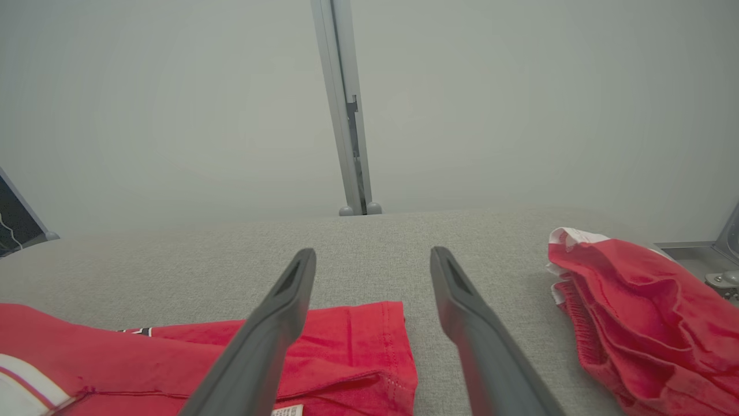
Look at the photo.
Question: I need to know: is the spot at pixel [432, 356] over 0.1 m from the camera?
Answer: Yes.

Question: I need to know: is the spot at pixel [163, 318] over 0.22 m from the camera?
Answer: Yes.

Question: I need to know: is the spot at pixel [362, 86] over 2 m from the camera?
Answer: No.

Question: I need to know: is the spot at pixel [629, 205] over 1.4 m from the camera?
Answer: No.

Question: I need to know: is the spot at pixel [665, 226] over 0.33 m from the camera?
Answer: Yes.

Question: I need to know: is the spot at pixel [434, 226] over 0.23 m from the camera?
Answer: Yes.

